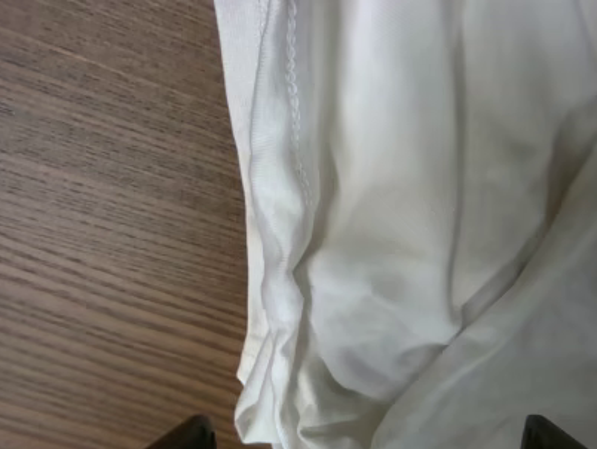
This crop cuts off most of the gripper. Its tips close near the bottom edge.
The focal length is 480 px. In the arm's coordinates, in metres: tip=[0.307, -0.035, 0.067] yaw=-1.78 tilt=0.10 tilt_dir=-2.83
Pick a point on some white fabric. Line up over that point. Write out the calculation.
White fabric: at (517, 265)
Going straight down, the gripper lands at: (360, 278)
Error right in the image ≈ 0.051 m
Error up in the image ≈ 0.001 m
Image right, in the arm's axes = (cos(yaw), sin(yaw)) = (cos(-1.78), sin(-1.78)) = (-0.208, -0.978)
Image up, in the arm's axes = (-sin(yaw), cos(yaw)) = (0.978, -0.208)
Move = error right × image right + error up × image up = 0.051 × (-0.208, -0.978) + 0.001 × (0.978, -0.208) = (-0.010, -0.050) m
Goal = tip + move = (0.307, -0.035) + (-0.010, -0.050) = (0.297, -0.085) m
Distance to move = √((-0.010)² + (-0.050)²) = 0.051 m
Lined up to begin with (within 0.02 m)? 0.051 ≥ 0.02, so no
